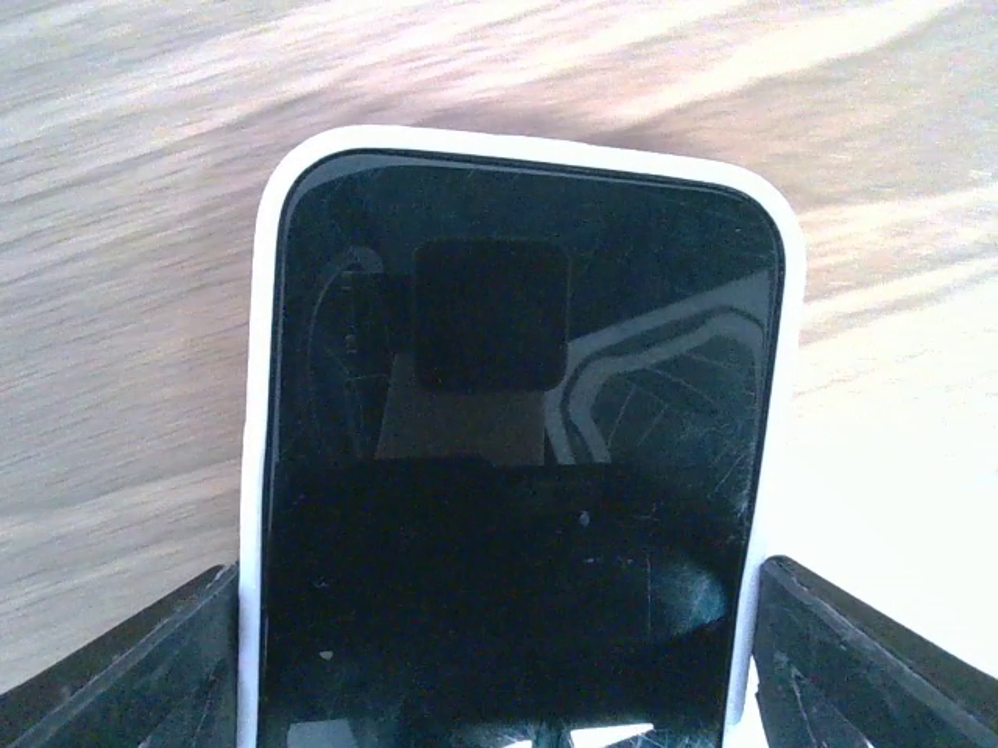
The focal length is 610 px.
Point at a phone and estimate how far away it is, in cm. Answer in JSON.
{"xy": [518, 396], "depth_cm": 8.4}
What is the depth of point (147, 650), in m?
0.066
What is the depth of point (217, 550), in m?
0.097
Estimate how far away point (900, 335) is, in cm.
9.9
